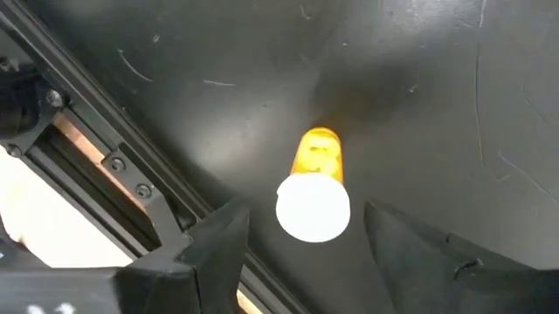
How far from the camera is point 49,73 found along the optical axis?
0.153 metres

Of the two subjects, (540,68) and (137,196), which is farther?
(137,196)

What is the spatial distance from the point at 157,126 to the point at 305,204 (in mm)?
111

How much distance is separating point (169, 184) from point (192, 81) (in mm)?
63

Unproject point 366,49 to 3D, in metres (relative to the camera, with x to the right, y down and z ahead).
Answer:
(0.041, -0.053, 0.135)

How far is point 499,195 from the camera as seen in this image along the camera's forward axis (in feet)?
0.522

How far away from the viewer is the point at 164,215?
17.6 cm

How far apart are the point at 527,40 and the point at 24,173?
311 mm

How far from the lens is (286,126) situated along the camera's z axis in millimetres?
160

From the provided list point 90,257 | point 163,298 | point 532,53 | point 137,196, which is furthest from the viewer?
point 90,257

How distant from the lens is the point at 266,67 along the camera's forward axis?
147 mm

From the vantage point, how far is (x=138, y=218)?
0.202 m

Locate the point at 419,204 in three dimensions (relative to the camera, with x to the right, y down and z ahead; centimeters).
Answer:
(8.3, 2.7, 17.0)

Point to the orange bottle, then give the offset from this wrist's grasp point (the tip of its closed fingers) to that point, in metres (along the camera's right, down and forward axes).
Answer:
[316,184], offset (0.003, -0.010, -0.003)

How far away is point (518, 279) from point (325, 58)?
11.9 cm

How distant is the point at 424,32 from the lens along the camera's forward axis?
0.420ft

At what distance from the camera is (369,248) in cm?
19.2

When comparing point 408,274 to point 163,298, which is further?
point 408,274
